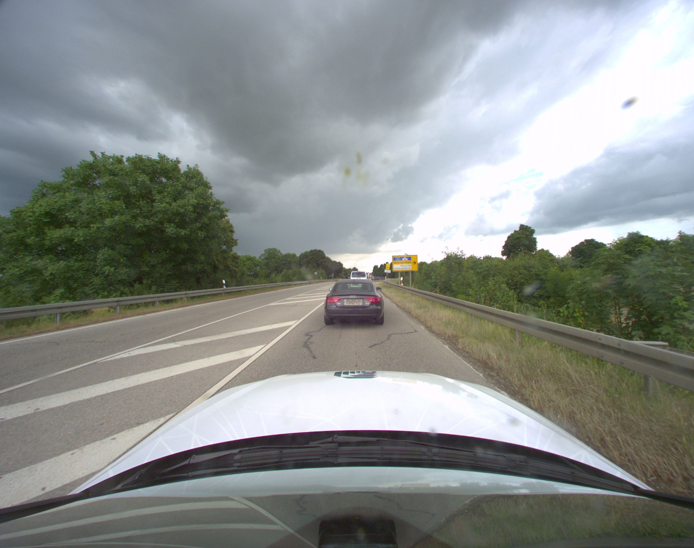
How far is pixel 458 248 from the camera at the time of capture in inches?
624

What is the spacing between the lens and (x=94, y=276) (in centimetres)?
1290

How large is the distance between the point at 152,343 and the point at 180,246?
461 inches

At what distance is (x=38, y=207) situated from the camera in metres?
13.8

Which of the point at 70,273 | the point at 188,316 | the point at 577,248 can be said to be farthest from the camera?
the point at 577,248

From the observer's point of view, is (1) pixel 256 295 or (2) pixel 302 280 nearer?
(1) pixel 256 295

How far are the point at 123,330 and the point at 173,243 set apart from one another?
9.83 m

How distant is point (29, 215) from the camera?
43.4ft

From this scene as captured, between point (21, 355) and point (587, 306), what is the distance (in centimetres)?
1174

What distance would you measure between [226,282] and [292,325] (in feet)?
56.9

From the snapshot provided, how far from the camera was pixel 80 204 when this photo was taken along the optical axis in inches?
547

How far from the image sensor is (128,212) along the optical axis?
13.8 metres

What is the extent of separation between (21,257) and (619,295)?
2659 cm

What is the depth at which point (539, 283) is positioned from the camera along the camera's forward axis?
20101mm

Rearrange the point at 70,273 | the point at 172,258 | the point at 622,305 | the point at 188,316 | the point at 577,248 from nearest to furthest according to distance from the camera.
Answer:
the point at 622,305 < the point at 188,316 < the point at 70,273 < the point at 172,258 < the point at 577,248

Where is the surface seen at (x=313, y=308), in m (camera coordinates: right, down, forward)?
(-1.76, 1.64, 11.89)

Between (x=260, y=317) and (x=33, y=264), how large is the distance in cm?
1219

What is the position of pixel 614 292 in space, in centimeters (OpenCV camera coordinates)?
(540, 41, 534)

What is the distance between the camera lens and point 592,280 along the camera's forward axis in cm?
518

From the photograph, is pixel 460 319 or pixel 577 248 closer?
pixel 460 319

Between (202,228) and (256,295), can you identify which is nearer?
(202,228)

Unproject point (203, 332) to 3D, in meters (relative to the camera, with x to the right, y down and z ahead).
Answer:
(-4.06, 1.63, 7.13)

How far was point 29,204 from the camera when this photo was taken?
577 inches
